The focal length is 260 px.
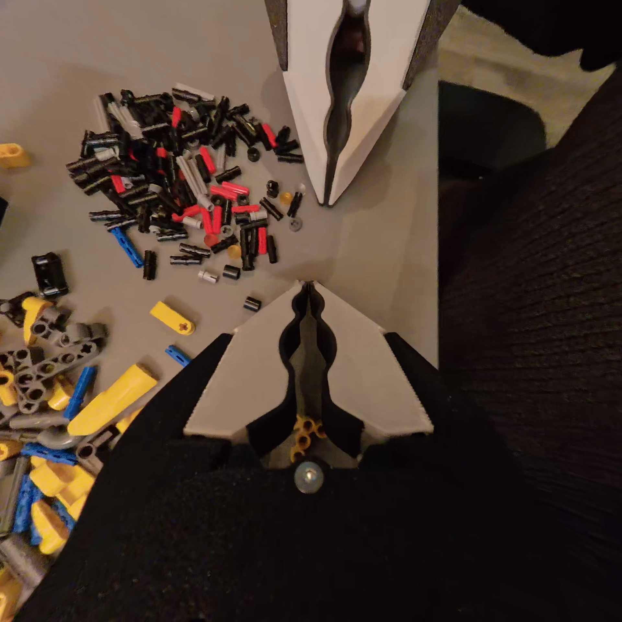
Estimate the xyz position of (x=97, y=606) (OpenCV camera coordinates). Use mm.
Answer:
(-30, 42, 37)

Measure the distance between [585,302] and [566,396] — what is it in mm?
44

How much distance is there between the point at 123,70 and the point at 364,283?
0.656 ft

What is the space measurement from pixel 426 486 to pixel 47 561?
0.571ft

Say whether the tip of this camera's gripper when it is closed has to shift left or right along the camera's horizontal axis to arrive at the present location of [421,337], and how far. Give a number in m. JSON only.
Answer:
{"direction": "right", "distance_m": 0.070}

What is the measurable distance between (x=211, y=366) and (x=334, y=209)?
13.0 centimetres

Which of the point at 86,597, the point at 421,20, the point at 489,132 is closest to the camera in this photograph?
the point at 86,597

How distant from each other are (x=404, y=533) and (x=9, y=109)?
26.1 cm

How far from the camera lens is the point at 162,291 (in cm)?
14.5

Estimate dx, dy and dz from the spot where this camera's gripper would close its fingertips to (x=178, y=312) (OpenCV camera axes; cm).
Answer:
(-7.3, 1.5, -0.8)

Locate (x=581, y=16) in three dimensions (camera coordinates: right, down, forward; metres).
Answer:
(0.206, -0.224, 0.199)

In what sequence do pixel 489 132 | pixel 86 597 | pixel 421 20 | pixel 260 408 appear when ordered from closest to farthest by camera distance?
pixel 86 597 → pixel 260 408 → pixel 421 20 → pixel 489 132

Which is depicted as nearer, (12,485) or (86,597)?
(86,597)

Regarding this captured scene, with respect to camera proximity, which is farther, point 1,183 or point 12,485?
point 1,183

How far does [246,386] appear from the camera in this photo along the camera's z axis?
76mm

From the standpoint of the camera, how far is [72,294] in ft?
0.45

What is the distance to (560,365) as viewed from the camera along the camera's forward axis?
0.415 ft

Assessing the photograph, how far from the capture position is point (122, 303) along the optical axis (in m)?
0.14

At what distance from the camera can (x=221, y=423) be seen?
0.216ft

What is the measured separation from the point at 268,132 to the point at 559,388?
0.21 metres

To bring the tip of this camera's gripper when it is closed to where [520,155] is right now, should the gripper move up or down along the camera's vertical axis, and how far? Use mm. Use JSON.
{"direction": "up", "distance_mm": 158}

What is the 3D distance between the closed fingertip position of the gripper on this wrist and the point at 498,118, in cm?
31.3

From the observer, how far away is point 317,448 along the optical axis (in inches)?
5.70

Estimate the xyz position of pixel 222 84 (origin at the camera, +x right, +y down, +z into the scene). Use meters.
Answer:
(-0.058, -0.148, 0.171)

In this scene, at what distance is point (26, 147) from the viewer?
14.6cm

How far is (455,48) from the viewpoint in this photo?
3.790 feet

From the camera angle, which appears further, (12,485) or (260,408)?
(12,485)
